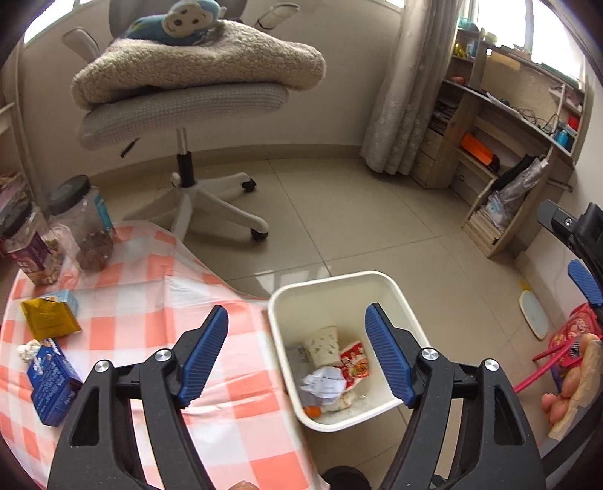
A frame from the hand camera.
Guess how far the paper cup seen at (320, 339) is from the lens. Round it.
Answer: approximately 19in
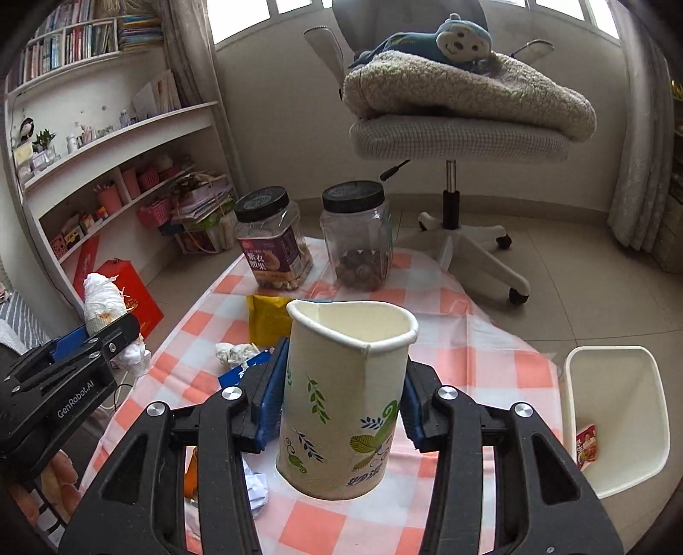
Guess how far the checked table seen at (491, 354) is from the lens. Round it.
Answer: approximately 11in
